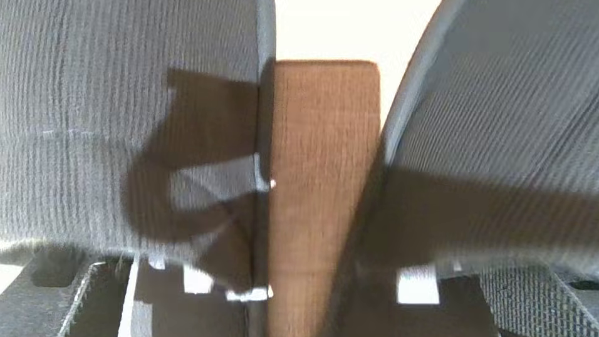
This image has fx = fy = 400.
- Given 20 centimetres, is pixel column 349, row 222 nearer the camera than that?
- Yes
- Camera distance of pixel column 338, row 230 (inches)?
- 5.5 inches
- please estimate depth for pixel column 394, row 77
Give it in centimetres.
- 14.5 centimetres
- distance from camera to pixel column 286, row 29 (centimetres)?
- 14.3 centimetres
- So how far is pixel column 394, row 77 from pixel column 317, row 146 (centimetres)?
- 3.7 centimetres
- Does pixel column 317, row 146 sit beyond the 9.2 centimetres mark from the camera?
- Yes
